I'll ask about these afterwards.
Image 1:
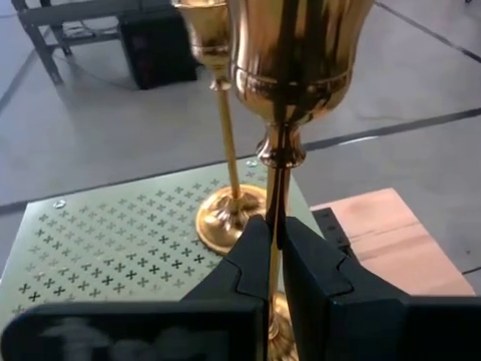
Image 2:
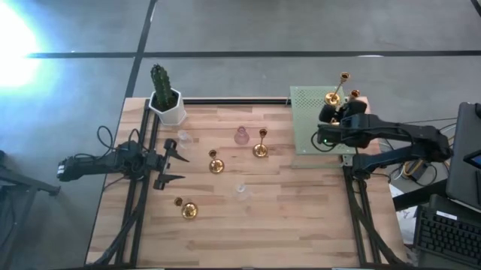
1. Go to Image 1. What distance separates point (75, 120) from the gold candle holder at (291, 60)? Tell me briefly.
Around 8.2 ft.
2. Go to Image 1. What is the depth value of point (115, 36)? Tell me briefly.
8.5 ft.
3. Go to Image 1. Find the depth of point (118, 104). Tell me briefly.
Roughly 7.8 ft.
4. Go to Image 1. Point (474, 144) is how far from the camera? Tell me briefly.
Around 6.0 ft.
